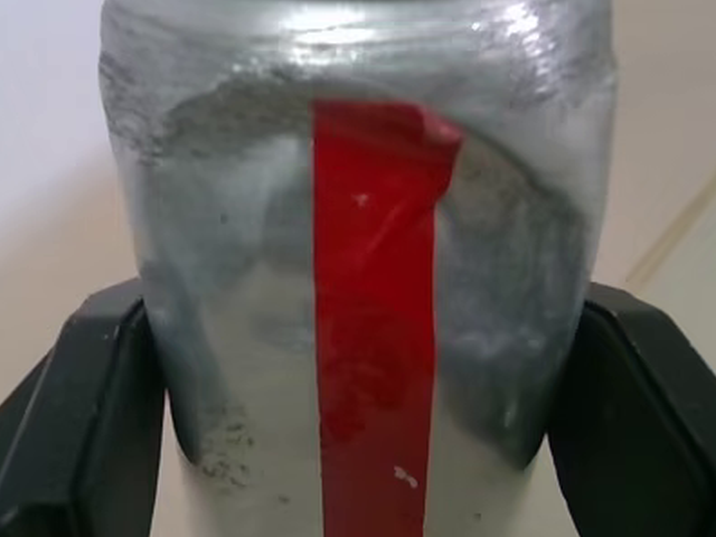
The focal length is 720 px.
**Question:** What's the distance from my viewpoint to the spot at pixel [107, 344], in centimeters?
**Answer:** Maybe 7.4 cm.

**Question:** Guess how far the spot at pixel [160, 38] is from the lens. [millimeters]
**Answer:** I'd say 60 mm.

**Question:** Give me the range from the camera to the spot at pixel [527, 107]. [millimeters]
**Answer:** Roughly 61 mm.

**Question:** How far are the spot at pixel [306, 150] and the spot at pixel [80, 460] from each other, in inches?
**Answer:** Around 1.3 in, point to point.

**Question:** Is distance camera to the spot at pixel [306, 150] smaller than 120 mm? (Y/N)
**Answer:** Y

